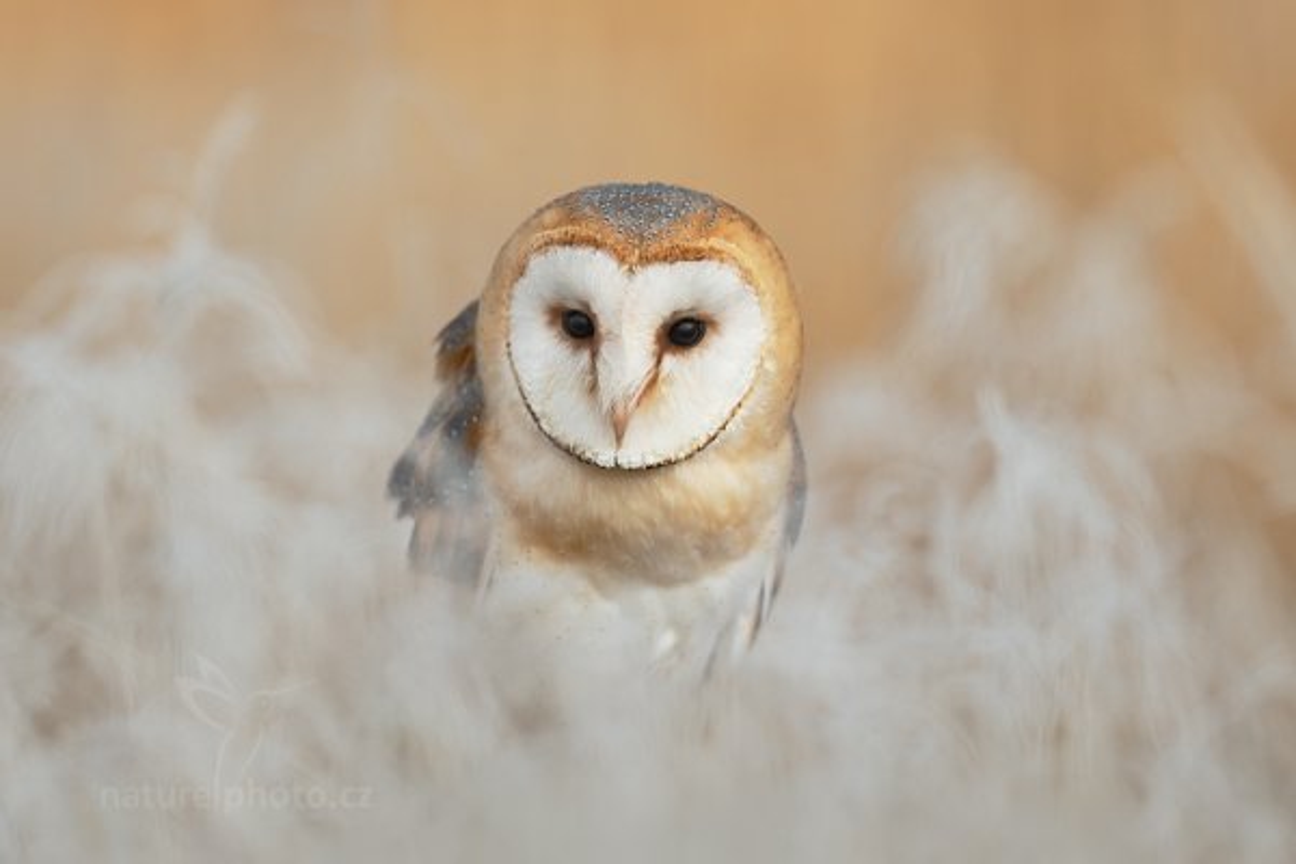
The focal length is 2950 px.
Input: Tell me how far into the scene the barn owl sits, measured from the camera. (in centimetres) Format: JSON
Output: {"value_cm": 84.3}
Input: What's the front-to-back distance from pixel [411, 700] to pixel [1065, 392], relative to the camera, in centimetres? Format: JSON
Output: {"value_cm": 23.0}
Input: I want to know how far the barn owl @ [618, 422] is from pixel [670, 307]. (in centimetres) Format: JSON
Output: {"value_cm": 3.6}
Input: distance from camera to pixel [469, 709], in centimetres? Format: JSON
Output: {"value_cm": 69.9}
